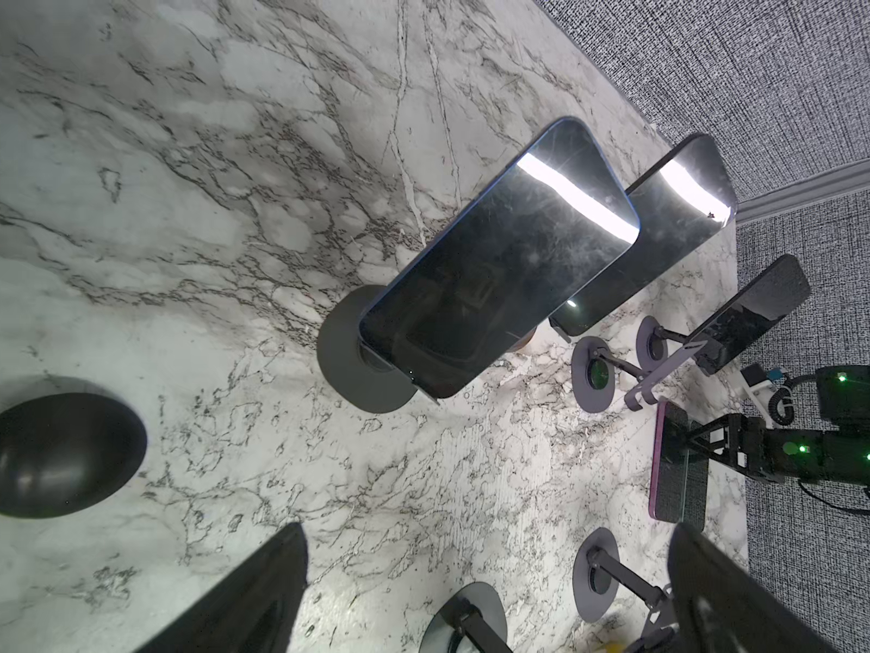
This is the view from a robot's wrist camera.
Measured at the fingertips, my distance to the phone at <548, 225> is 128 millimeters.
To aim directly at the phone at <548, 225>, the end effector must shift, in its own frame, up.
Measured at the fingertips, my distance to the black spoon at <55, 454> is 183 millimeters.
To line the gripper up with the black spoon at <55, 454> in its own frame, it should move 175 millimeters to the left and 21 millimeters down.
